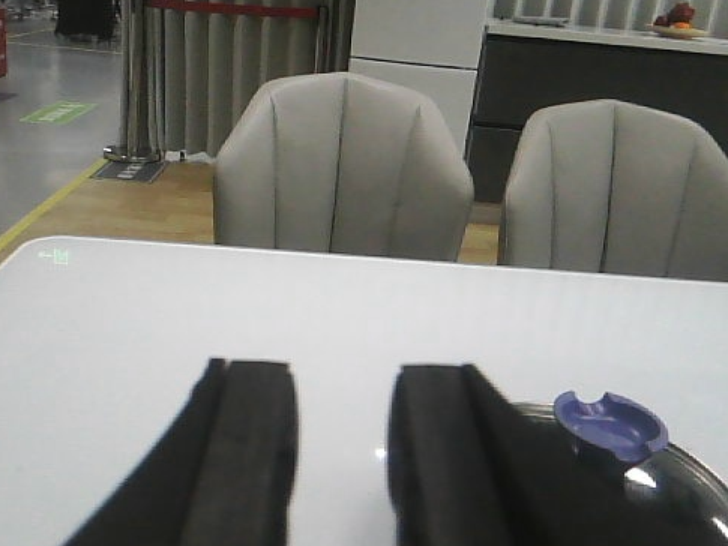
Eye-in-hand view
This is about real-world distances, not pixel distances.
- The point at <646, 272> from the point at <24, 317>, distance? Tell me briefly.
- It comes to 1135 millimetres.
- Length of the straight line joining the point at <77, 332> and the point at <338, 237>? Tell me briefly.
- approx 783 millimetres
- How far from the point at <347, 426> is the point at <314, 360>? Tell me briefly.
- Close to 110 millimetres.
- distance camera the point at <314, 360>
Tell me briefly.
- About 714 millimetres.
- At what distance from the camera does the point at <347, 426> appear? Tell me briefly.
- About 619 millimetres from the camera.
